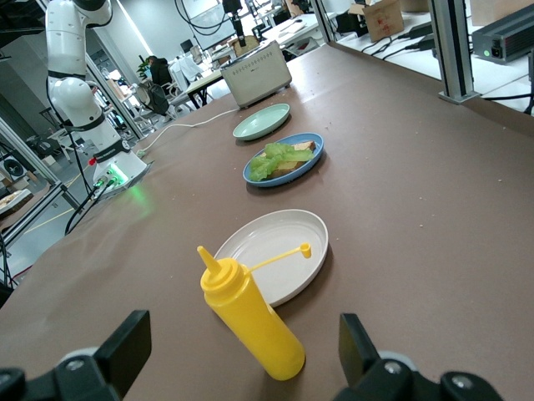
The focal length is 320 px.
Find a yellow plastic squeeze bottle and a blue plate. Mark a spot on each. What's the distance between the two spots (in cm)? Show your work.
Yellow plastic squeeze bottle: at (232, 294), depth ~ 27.0 cm
Blue plate: at (297, 138), depth ~ 79.2 cm
Offset in the image plane ~ 25.4 cm
Depth offset = 79.2 - 27.0 = 52.2 cm
Distance = sqrt(offset in the image plane**2 + depth offset**2) = sqrt(25.4**2 + 52.2**2) = 58.1 cm
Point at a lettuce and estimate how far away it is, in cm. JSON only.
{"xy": [277, 152], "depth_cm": 72.3}
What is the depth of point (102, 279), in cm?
69.3
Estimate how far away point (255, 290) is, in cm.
28.9
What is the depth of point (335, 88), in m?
1.03
